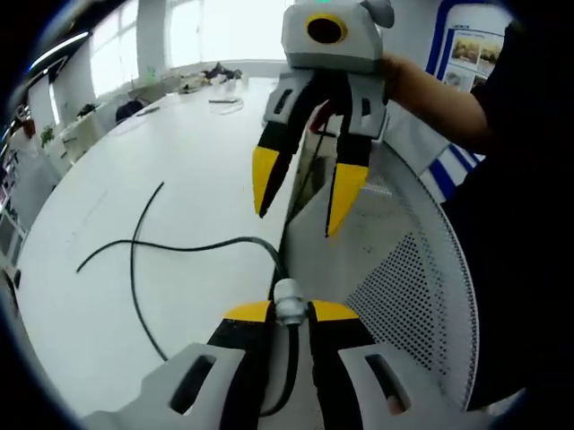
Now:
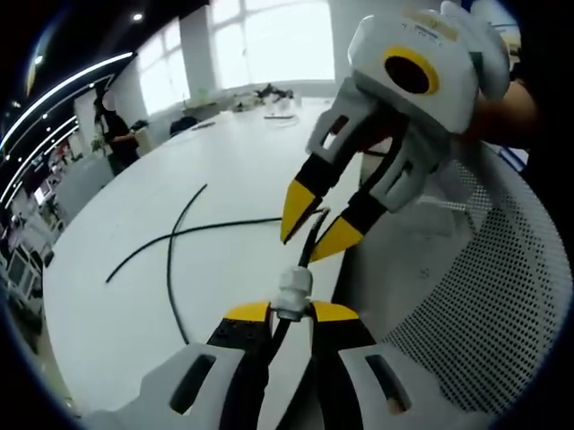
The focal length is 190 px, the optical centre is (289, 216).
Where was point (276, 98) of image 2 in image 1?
[223, 79]
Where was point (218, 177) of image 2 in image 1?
[163, 173]
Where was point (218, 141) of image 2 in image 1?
[163, 129]
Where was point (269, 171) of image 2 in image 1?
[211, 165]
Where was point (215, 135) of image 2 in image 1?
[160, 123]
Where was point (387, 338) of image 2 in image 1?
hidden
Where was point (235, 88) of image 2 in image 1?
[184, 67]
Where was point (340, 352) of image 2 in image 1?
on the gripper
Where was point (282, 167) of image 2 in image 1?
[224, 160]
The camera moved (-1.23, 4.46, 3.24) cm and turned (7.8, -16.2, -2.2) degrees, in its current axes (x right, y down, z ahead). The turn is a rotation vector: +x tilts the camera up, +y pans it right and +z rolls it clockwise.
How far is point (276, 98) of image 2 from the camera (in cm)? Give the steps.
Match in image 1: (223, 79)
Lens distortion: too large to triangulate
Estimated depth ≈ 133.2 cm
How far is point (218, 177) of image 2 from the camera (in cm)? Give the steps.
Match in image 1: (163, 173)
Lens distortion: too large to triangulate
Estimated depth ≈ 50.2 cm
